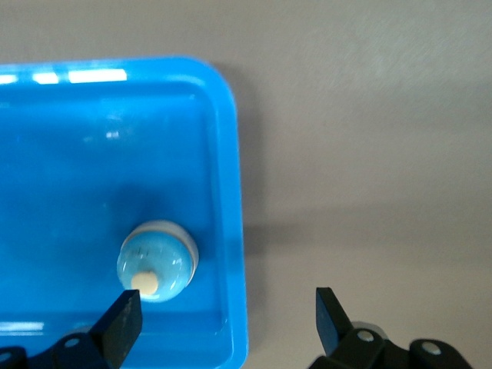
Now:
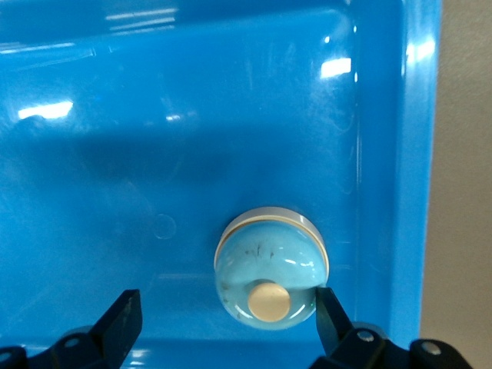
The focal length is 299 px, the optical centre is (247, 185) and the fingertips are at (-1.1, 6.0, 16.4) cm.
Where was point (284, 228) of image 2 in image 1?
[159, 236]
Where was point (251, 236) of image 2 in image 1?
[137, 241]
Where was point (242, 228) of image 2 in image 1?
[134, 236]
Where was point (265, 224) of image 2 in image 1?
[148, 233]
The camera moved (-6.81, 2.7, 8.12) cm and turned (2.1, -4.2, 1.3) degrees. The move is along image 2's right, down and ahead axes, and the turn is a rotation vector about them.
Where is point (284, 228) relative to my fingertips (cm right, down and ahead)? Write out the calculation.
Match in image 1: (159, 236)
Lens distortion: small
With the camera's turn undone = (159, 236) rotated by (-2.1, 4.2, -1.3) degrees = (183, 248)
Disparity in x = 183 - 284 = -101 px
Pixels from centre = 183 - 247 = -64 px
Depth = (focal length * move right - pixels from centre * move ahead) / disparity = (299 * (-6.81) - (-64) * 8.12) / (-101) = (-2036.19 - (-519.68)) / (-101) = -1516.51 / (-101) = 15.0 cm
Right of the camera = (x - centre x) * depth / focal length = (284 - 247) * 15.0 / 299 = 1.9 cm
Down from the camera = (y - centre y) * depth / focal length = (228 - 185) * 15.0 / 299 = 2.2 cm
From the fingertips = (right, down, depth) - fingertips = (1.9, 2.2, 15.0) - (-1.1, 6.0, 16.4) = (3.0, -3.8, -1.4) cm
Is that point where the fingertips would close? no
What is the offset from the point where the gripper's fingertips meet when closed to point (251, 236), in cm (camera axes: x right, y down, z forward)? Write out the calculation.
Match in image 1: (137, 241)
Lens distortion: small
With the camera's turn undone = (137, 241) rotated by (-2.1, 4.2, -1.3) degrees = (162, 253)
Disparity in x = 162 - 251 = -89 px
Pixels from centre = 162 - 247 = -85 px
Depth = (focal length * move right - pixels from centre * move ahead) / disparity = (299 * (-6.81) - (-85) * 8.12) / (-89) = (-2036.19 - (-690.2)) / (-89) = -1345.99 / (-89) = 15.1 cm
Right of the camera = (x - centre x) * depth / focal length = (251 - 247) * 15.1 / 299 = 0.2 cm
Down from the camera = (y - centre y) * depth / focal length = (236 - 185) * 15.1 / 299 = 2.6 cm
From the fingertips = (right, down, depth) - fingertips = (0.2, 2.6, 15.1) - (-1.1, 6.0, 16.4) = (1.3, -3.4, -1.3) cm
Is that point where the fingertips would close? no
